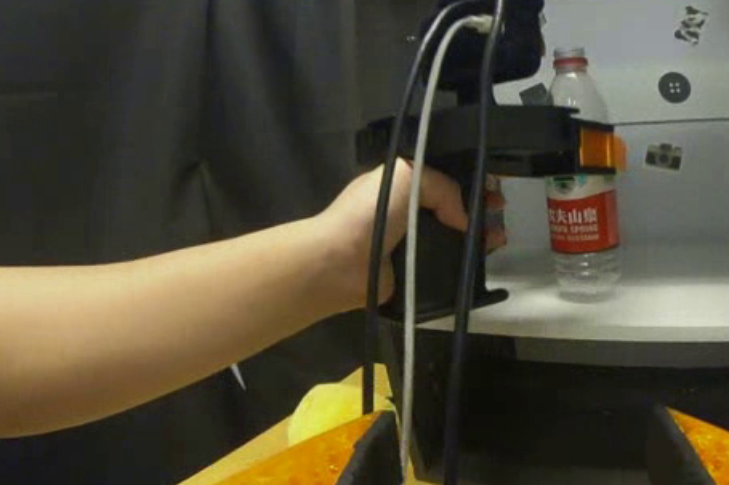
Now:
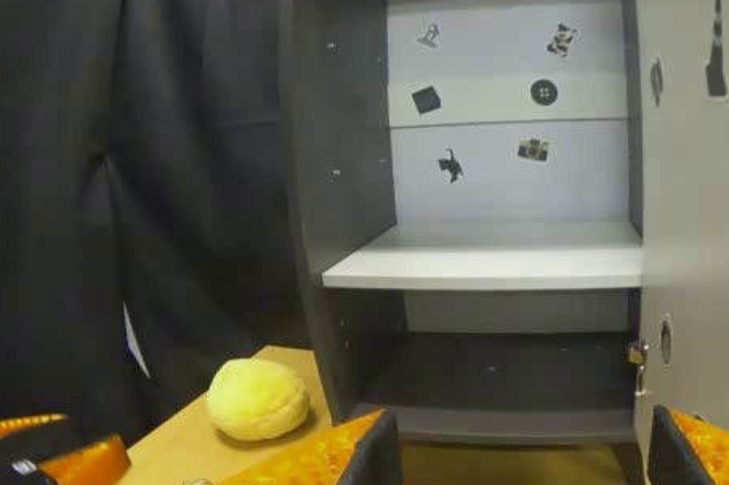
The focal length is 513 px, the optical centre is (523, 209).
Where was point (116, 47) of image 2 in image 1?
[200, 52]
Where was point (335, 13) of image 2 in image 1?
[413, 0]
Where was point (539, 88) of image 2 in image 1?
[667, 83]
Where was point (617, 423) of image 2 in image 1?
out of view
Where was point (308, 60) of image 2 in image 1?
[381, 55]
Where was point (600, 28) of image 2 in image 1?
out of view
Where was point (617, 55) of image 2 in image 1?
out of view
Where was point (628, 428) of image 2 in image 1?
out of view
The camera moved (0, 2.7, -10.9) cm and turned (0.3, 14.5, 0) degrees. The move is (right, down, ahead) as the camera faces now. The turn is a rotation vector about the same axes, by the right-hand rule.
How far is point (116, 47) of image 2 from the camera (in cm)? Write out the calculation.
In image 1: (200, 52)
Lens distortion: too large to triangulate
Depth ~ 79.7 cm
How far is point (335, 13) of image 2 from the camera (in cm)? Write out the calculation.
In image 1: (413, 0)
Lens distortion: too large to triangulate
Depth ~ 54.4 cm
